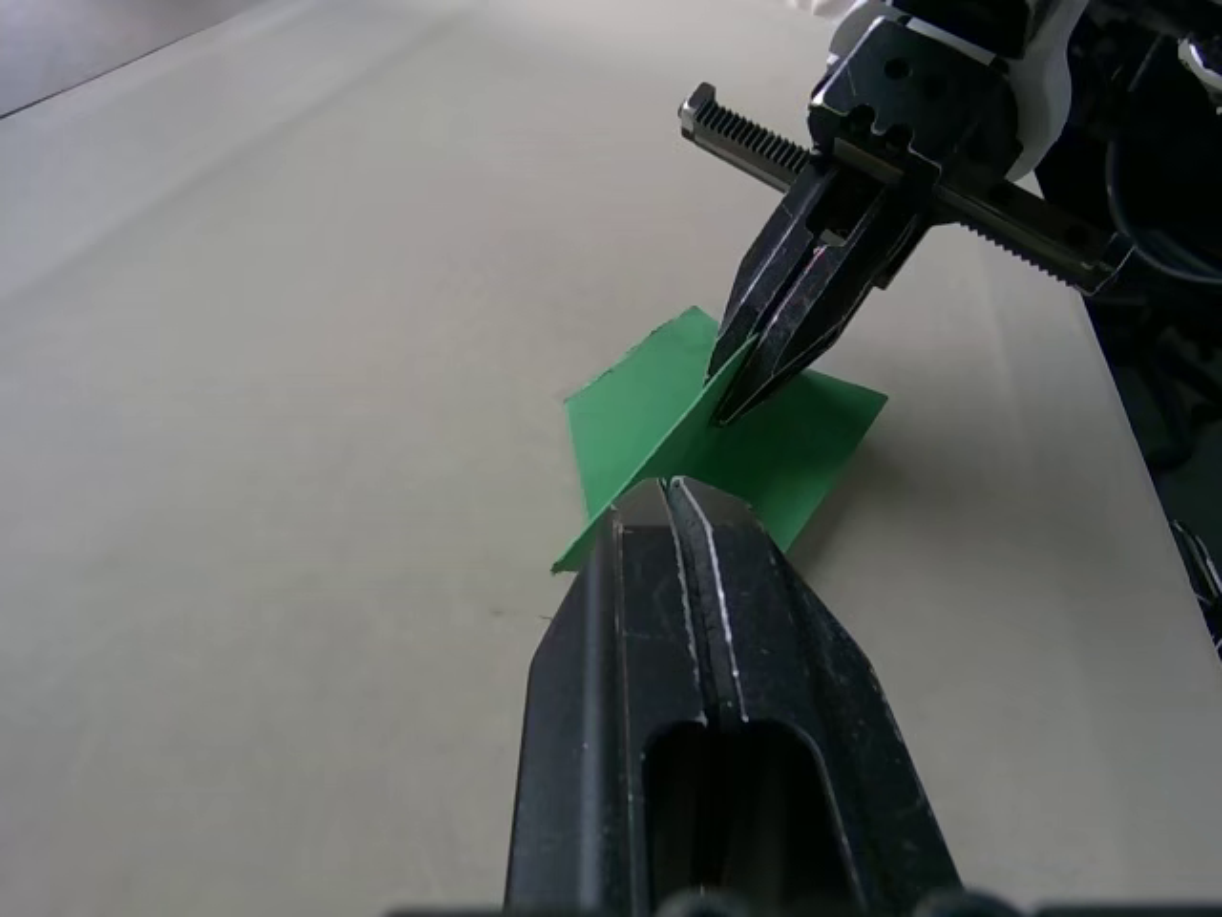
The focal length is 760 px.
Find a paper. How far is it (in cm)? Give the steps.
Pixel: (642, 419)
Edge pixels: (567, 413), (804, 523)
Size in the image = √((804 − 567)² + (523 − 413)²) = 261 px
Real size ≈ 7.1 cm
Depth = focal length × real size ÷ size in the image = 760 × 7.1 ÷ 261 = 20.7 cm
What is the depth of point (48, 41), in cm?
26.4
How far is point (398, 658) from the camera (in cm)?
15.4
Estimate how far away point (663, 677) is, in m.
0.061
